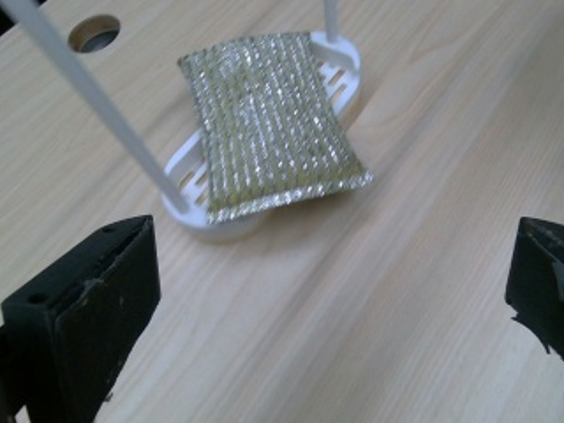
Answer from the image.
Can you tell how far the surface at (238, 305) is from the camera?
22.0 cm

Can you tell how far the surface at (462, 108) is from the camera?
25.5 cm

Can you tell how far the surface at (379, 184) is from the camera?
23.9 cm

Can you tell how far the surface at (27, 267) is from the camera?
25.3 cm

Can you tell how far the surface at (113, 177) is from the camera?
27.4 cm

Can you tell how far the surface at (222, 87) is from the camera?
24.6 cm

